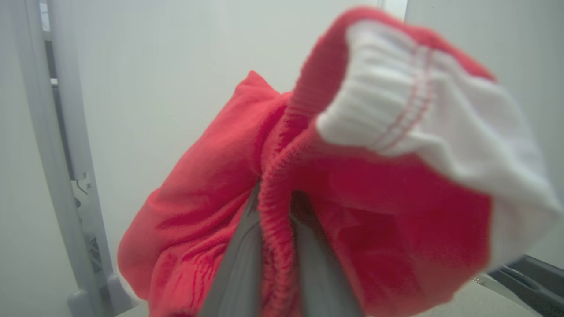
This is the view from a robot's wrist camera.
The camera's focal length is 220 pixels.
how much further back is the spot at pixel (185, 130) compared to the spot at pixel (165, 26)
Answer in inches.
3
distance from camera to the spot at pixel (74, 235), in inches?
17
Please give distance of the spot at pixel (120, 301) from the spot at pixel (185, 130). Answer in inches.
18
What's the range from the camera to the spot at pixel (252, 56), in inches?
23
